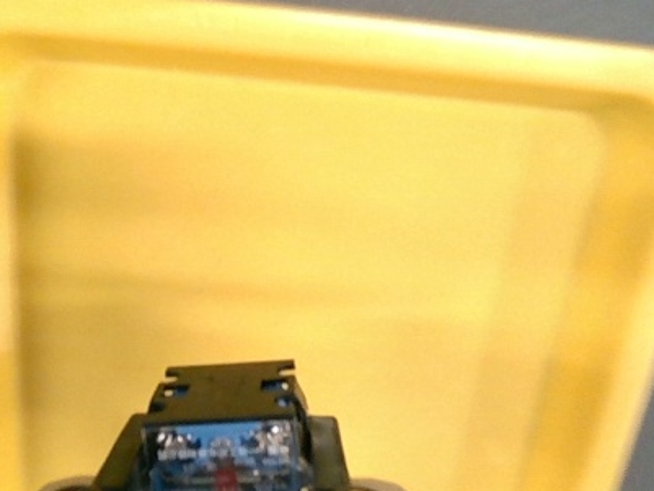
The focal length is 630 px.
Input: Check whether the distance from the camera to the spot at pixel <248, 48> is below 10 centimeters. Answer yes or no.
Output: no
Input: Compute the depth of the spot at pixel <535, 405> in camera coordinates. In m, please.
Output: 0.283 meters
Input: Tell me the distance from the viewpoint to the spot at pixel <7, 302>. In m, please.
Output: 0.222 meters
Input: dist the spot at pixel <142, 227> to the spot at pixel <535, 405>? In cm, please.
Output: 18.3 centimeters
